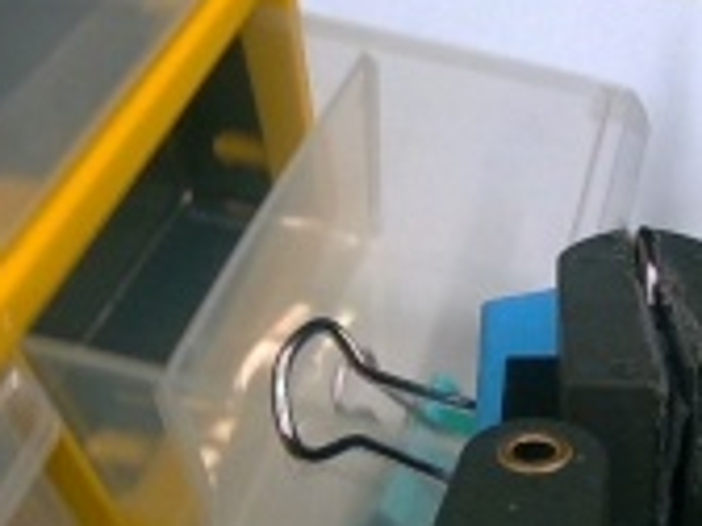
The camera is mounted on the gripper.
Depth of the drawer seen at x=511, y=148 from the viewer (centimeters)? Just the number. 25.7
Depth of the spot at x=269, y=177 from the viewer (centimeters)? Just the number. 30.6
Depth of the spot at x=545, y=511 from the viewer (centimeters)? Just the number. 6.3
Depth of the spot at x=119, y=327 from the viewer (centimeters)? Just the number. 28.7
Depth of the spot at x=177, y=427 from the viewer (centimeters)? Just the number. 19.2
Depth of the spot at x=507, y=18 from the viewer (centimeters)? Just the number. 42.2
